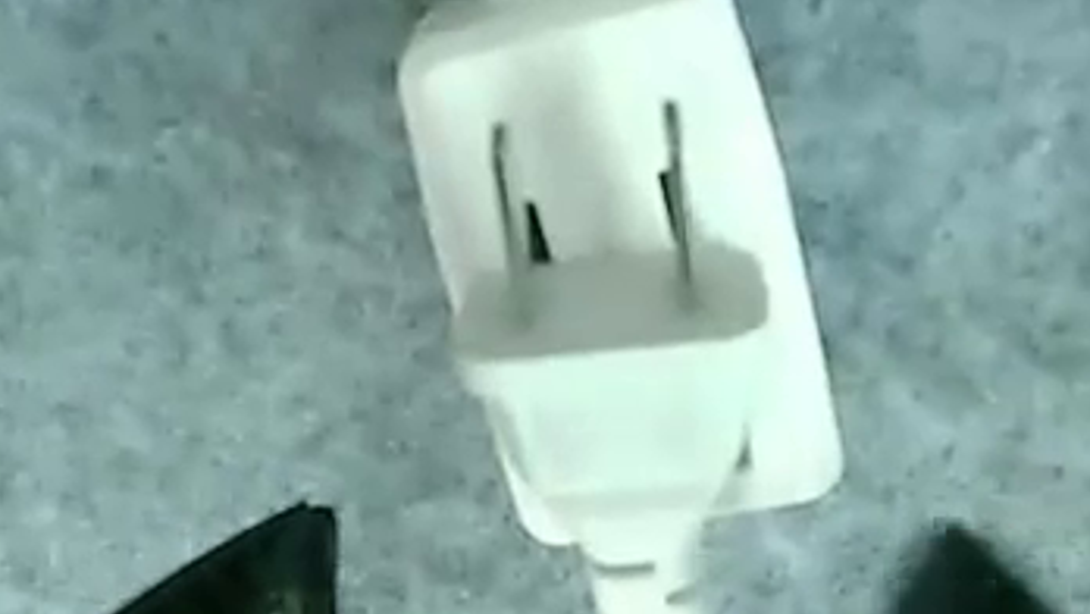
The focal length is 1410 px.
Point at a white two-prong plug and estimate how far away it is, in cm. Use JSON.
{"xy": [606, 202], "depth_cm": 12.1}
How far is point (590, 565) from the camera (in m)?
0.127
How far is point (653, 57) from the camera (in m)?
0.115
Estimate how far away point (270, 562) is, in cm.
11.7
